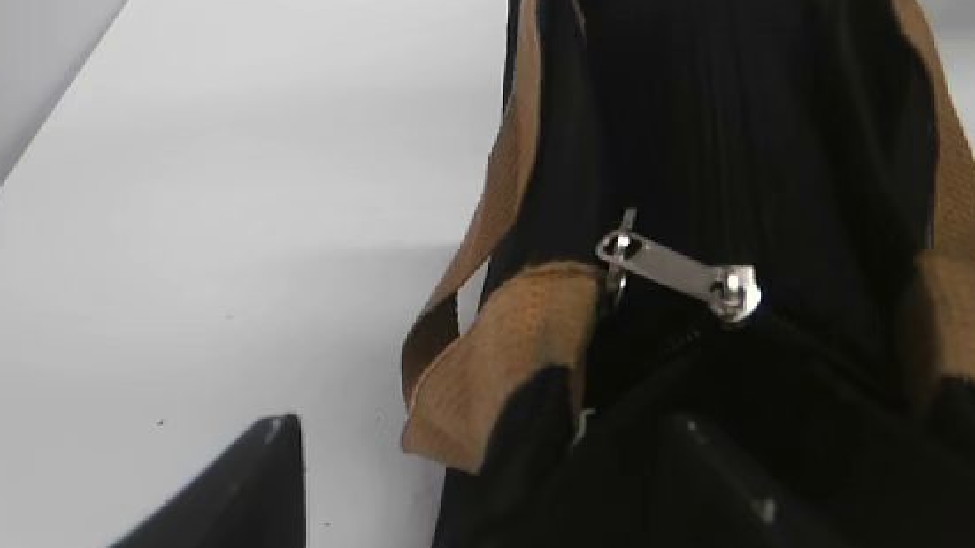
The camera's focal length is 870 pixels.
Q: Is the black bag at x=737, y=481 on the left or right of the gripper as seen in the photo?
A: Right.
